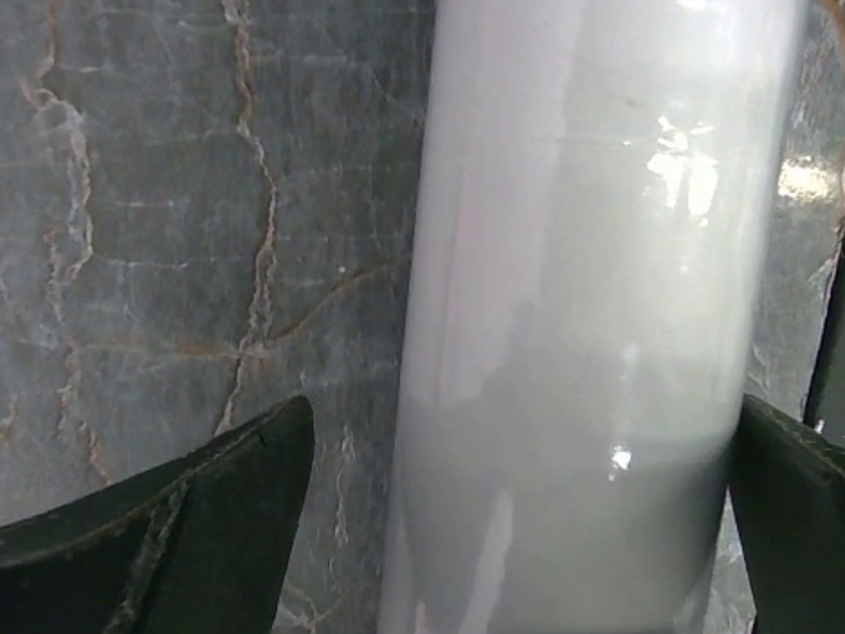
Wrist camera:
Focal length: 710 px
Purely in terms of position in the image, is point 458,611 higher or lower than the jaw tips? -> Lower
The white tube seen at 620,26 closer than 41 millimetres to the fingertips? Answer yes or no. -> No
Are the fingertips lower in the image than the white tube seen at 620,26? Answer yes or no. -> Yes
